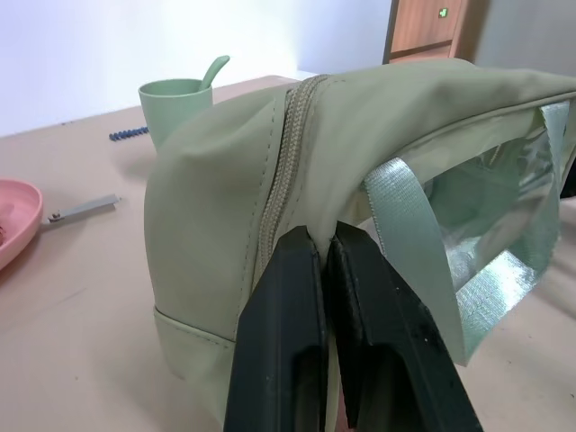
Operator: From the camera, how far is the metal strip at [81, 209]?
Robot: approx. 33.8 cm
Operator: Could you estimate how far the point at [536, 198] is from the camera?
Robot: approx. 18.9 cm
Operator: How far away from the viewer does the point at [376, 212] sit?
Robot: approx. 10.5 cm
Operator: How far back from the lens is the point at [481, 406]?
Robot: approx. 19.3 cm
